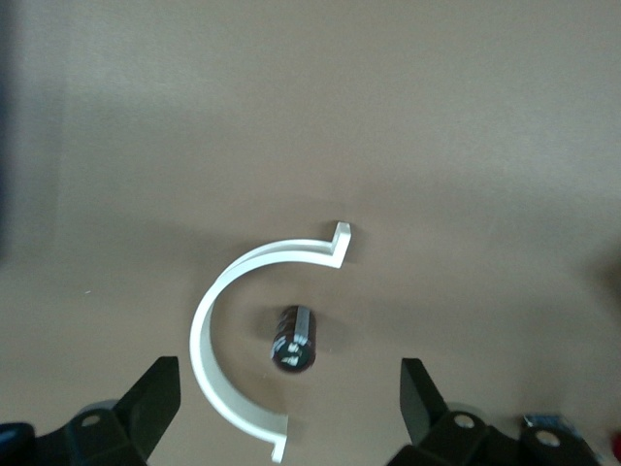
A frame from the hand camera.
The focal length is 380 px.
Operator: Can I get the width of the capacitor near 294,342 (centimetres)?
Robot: 2.6 cm
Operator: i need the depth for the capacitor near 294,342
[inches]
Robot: 9.6 in
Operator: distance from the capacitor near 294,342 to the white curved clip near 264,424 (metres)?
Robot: 0.100 m
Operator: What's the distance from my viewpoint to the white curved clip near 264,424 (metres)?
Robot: 0.296 m
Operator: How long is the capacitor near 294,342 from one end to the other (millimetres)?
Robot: 49 mm
